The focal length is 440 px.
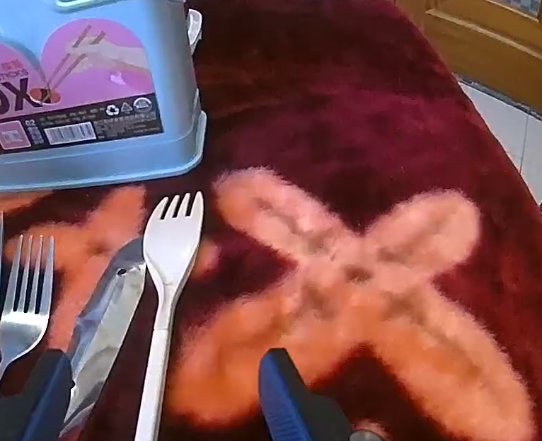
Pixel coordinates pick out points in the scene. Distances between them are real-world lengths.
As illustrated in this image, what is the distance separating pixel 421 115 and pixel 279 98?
9.5 centimetres

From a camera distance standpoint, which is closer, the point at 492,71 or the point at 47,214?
the point at 47,214

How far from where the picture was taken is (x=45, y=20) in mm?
154

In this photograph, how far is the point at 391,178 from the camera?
229 mm

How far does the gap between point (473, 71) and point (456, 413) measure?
1476mm

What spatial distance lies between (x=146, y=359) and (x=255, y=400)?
0.143ft

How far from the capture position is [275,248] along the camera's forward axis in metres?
0.194

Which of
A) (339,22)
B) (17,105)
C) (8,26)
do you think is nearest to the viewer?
(8,26)

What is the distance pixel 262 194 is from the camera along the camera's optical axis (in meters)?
0.218

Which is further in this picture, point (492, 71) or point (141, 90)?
point (492, 71)

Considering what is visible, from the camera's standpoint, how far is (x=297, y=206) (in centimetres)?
21.4

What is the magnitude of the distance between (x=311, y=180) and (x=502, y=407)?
0.143m

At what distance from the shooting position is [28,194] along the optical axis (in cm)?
21.9

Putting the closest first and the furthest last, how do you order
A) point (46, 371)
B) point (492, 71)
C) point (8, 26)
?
point (46, 371)
point (8, 26)
point (492, 71)

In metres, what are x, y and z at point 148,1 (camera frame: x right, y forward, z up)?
(-0.046, 0.160, 0.092)

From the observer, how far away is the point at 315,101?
27.7cm

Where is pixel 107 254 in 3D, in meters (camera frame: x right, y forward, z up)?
(-0.073, 0.185, -0.015)

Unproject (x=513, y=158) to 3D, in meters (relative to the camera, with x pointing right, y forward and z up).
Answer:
(0.732, 1.140, 0.188)

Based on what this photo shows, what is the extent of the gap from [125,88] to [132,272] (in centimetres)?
8.6

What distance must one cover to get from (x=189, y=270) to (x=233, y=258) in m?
0.021

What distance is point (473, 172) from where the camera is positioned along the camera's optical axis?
0.776 ft

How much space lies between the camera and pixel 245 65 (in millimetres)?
310

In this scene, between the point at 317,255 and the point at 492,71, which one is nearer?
the point at 317,255
